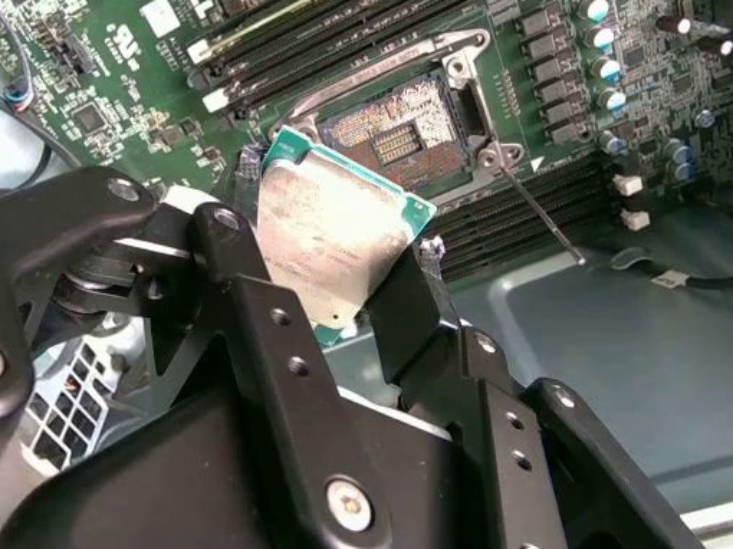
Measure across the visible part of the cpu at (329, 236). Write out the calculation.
Actual size ≈ 4.1 cm
Edge pixels: (259, 183), (384, 278)
Size in the image = √((384 − 259)² + (278 − 183)²) = 157 px
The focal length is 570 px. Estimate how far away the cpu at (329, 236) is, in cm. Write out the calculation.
Distance = focal length × actual size ÷ size in the image = 570 × 4.1 ÷ 157 = 14.9 cm
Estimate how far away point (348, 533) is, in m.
0.062
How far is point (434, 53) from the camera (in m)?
0.236
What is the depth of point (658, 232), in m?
0.272
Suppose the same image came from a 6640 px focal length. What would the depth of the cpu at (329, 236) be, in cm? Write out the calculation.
Distance = focal length × actual size ÷ size in the image = 6640 × 4.1 ÷ 157 = 173.4 cm
